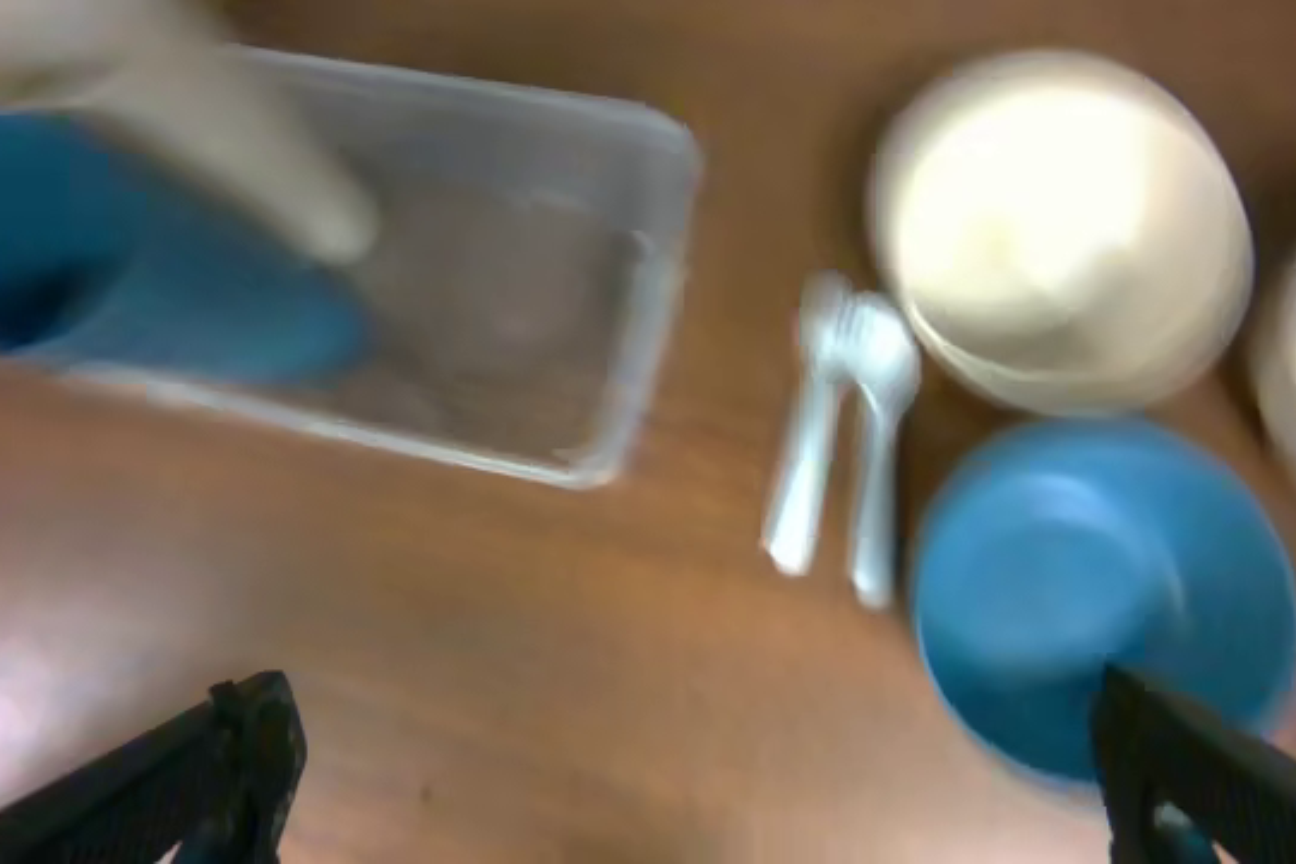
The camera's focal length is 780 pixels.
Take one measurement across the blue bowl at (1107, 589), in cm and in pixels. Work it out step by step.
Real size ≈ 16.6 cm
Edges: (921, 648), (1279, 538)
Apparent size = √((1279 - 921)² + (648 - 538)²) = 375 px
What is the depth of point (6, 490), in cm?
49.4
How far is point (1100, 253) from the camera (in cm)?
43.9
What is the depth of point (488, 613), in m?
0.445
